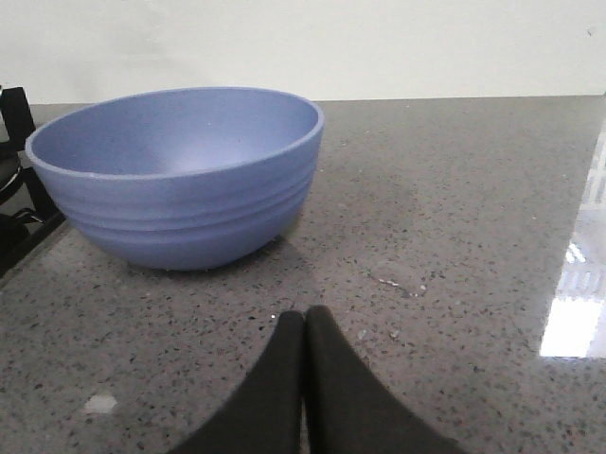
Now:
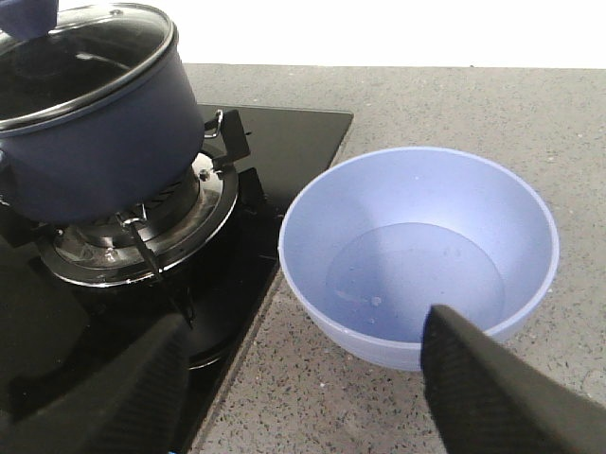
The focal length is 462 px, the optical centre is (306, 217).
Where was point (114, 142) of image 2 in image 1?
out of view
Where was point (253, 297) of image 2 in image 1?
[10, 254]
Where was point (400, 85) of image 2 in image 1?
hidden
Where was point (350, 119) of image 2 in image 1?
hidden
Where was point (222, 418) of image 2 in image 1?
out of view
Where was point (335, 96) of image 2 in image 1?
hidden
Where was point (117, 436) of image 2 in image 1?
on the gripper
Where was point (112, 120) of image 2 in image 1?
out of view
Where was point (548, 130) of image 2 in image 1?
[342, 130]
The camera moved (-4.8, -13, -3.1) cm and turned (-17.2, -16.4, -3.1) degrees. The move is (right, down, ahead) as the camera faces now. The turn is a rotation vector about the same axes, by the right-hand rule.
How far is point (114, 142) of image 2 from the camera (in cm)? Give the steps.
Same point in image 1: out of view, so can't triangulate
Depth by eye ≈ 28.7 cm
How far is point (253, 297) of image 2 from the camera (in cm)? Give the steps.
Same point in image 1: (10, 254)
Lens distortion: small
With the camera's turn undone = (10, 254) rotated by (17.2, 16.4, 3.1) degrees = (169, 106)
Disparity in y = 106 - 297 = -191 px
Pixels from centre = 106 - 217 = -111 px
Depth = (focal length * move down - pixels from centre * move ahead) / disparity = (462 * (-13) - (-111) * (-3.1)) / (-191) = (-6006 - 344.1) / (-191) = -6350.1 / (-191) = 33.2 cm
